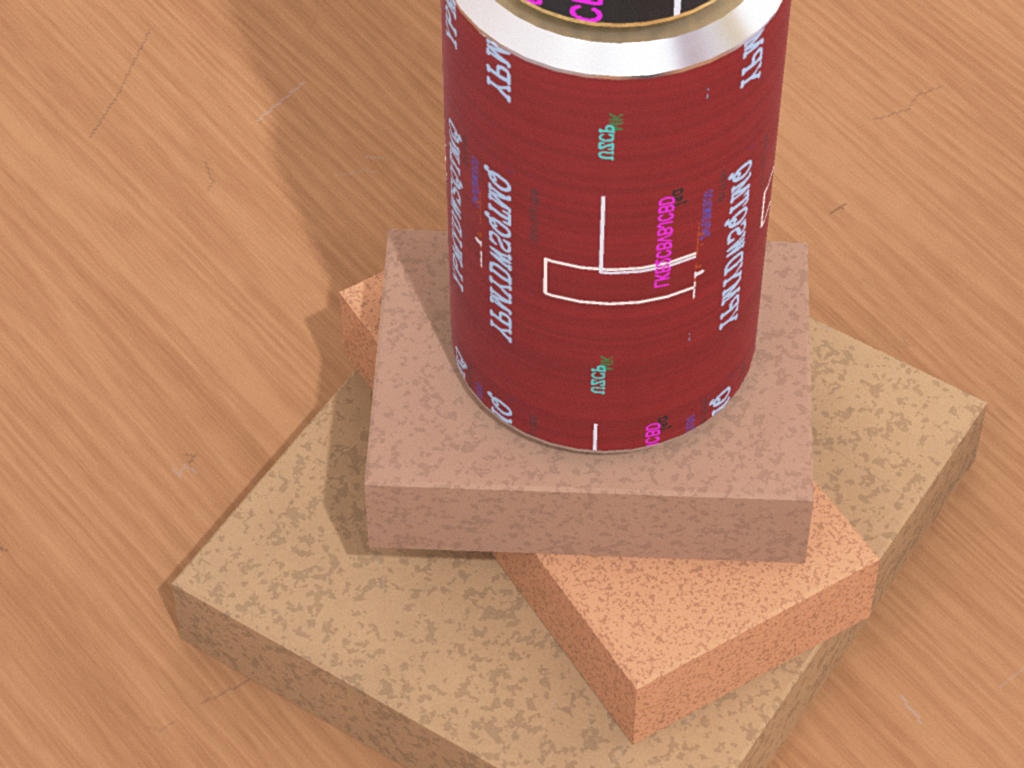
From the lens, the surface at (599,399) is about 23.1 in away.
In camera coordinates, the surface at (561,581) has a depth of 24.3 in.
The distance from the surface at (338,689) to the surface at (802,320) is 5.2 in.
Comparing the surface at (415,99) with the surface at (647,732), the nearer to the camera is the surface at (647,732).
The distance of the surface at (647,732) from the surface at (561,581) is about 1.5 in.
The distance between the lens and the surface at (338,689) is 25.0 in.
